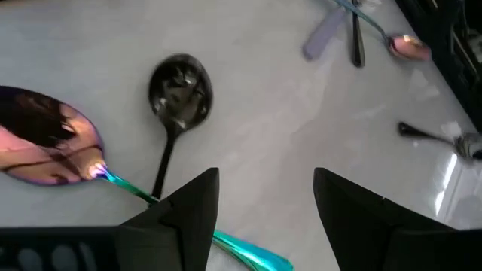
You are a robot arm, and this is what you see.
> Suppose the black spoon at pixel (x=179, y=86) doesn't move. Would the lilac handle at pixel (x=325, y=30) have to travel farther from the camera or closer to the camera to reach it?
Closer
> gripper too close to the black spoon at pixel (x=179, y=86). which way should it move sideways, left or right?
Right
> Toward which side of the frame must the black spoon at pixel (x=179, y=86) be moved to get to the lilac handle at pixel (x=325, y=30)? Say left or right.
Right
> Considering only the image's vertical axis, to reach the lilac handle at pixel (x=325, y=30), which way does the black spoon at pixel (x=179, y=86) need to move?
Up
